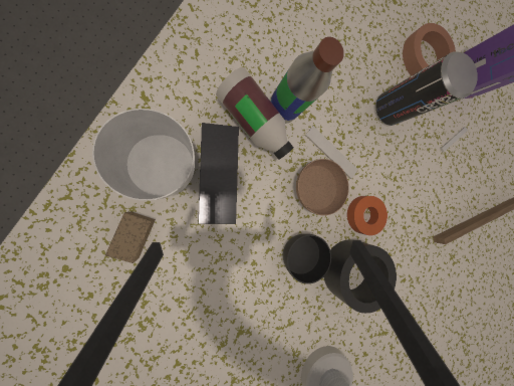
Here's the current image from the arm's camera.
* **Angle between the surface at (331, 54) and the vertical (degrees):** 90
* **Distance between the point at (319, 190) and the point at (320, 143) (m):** 0.08
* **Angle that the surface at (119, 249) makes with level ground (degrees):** 0
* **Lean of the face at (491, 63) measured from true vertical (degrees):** 0
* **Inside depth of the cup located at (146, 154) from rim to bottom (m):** 0.08
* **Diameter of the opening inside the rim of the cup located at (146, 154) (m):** 0.10
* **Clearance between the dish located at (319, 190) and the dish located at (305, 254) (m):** 0.03
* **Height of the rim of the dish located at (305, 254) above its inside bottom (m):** 0.03
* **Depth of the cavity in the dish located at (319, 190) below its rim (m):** 0.02
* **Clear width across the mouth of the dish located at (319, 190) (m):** 0.09
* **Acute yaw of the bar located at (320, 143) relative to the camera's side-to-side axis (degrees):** 39
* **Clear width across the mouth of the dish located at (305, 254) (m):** 0.07
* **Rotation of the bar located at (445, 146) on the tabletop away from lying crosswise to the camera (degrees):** 36
